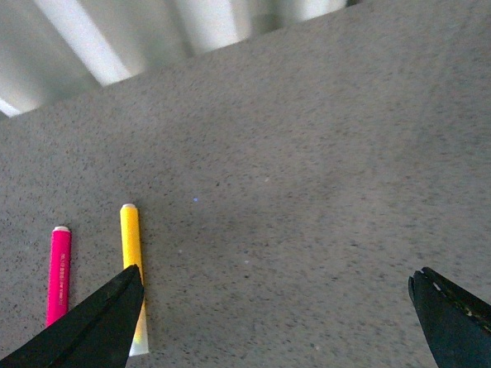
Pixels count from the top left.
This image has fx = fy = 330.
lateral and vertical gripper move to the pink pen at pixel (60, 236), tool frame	19 centimetres left, then 12 centimetres down
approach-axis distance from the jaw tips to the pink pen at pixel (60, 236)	19 centimetres
